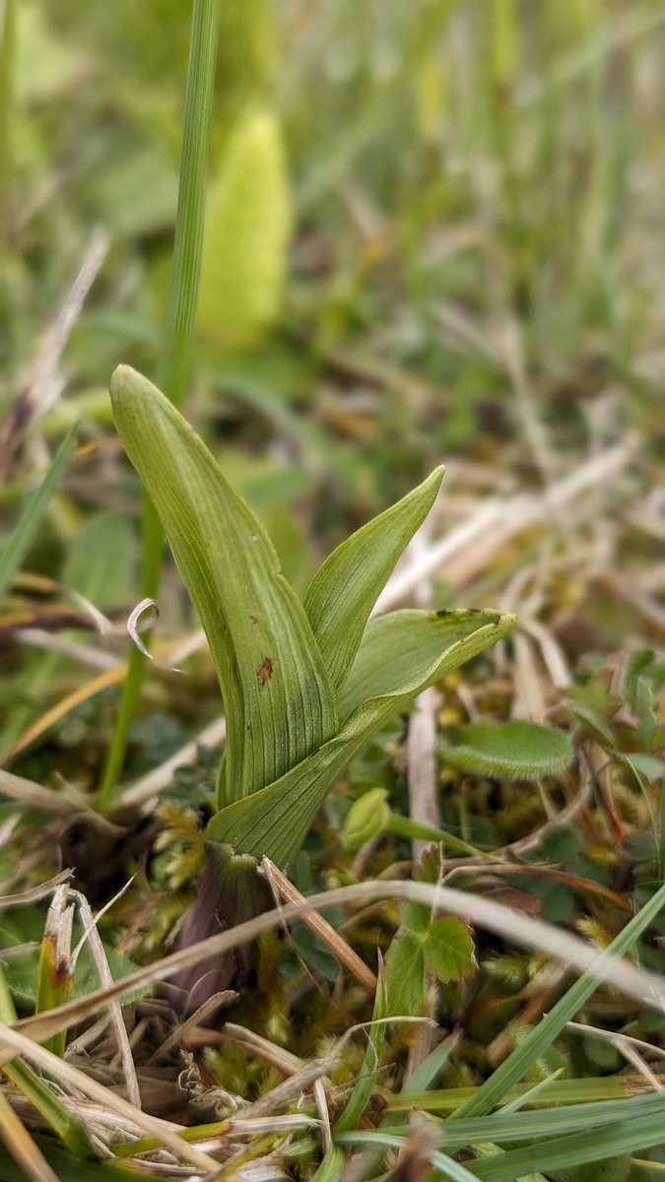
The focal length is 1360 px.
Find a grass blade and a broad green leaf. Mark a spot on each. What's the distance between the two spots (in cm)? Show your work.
Grass blade: pixel (368, 1062), depth ≈ 14.7 cm
Broad green leaf: pixel (232, 593), depth ≈ 13.9 cm
Offset across the image ≈ 5.3 cm
Depth offset = 14.7 - 13.9 = 0.8 cm
Total distance = sqrt(offset across the image^2 + depth offset^2) = sqrt(5.3^2 + 0.8^2) = 5.4 cm
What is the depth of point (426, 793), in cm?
18.4
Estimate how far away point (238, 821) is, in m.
0.151
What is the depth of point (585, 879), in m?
0.169
